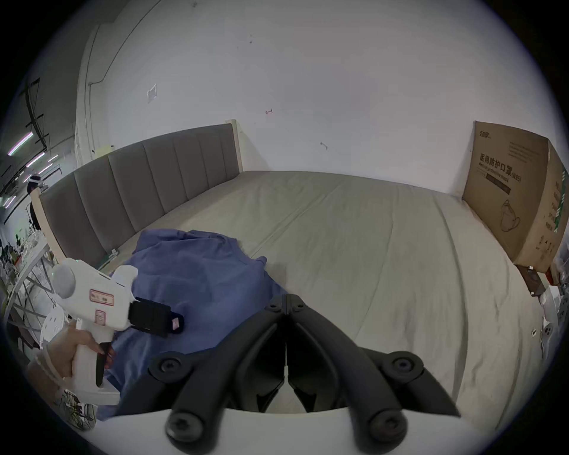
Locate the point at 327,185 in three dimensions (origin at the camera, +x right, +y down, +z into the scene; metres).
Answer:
(0.199, -0.198, 0.751)

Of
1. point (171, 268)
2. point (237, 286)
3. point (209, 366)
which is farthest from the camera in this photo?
point (171, 268)

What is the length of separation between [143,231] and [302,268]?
0.53 m

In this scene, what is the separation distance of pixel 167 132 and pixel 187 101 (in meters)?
0.44

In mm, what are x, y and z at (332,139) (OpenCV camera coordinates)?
(272, -495, 841)

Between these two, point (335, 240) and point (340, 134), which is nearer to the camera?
point (335, 240)

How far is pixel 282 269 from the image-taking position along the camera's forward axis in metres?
0.34

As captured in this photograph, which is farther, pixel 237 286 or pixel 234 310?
pixel 237 286

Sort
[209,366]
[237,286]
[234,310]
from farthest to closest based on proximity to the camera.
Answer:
[237,286] > [234,310] > [209,366]

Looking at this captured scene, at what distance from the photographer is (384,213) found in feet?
1.66

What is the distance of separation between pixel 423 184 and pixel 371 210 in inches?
22.76

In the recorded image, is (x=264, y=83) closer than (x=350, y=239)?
No

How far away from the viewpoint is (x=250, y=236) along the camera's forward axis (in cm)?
44.9

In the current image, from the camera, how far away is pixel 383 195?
0.63 m

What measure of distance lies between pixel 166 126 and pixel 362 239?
1870 mm

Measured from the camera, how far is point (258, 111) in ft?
2.92

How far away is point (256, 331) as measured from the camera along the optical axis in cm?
6.8

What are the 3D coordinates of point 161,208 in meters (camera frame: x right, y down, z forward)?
(-0.556, -0.089, 0.627)

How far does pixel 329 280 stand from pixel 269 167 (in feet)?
3.11

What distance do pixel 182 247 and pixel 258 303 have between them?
286mm

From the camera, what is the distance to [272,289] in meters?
0.30

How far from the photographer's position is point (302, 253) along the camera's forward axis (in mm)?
380

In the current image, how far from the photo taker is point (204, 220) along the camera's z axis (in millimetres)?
553
